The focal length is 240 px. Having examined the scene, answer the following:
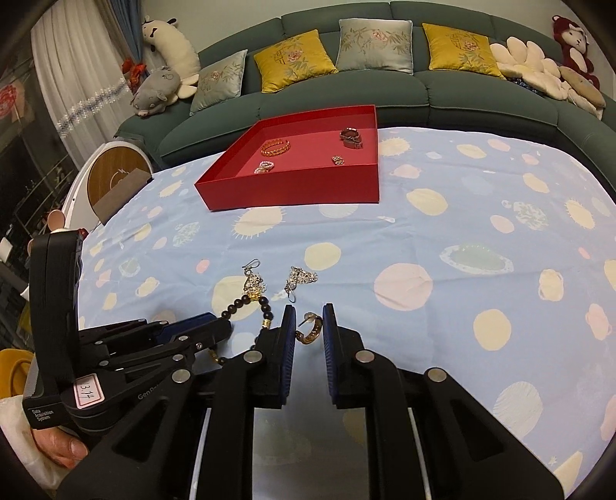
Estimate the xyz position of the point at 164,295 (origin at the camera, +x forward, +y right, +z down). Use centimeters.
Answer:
(23.6, -16.6, 5.3)

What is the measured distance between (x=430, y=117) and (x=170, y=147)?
1299 millimetres

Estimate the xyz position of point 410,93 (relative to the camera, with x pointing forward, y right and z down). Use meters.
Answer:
(0.696, 0.391, -0.594)

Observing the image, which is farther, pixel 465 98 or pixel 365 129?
pixel 465 98

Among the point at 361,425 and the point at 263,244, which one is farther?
the point at 263,244

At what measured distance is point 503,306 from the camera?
13.7cm

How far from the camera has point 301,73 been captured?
38.91 inches

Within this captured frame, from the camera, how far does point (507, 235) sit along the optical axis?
6.92 inches

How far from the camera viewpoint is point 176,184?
1.499 ft

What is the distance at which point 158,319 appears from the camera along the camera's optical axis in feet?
0.70

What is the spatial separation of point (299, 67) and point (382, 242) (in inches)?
48.20

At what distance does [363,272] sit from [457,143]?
30.2 cm

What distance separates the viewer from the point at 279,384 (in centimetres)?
6.5

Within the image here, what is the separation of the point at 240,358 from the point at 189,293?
18.7 cm

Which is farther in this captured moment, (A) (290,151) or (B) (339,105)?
(B) (339,105)

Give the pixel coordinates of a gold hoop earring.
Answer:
[310,330]

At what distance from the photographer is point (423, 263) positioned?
0.19 meters

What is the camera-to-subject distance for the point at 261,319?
7.48 inches
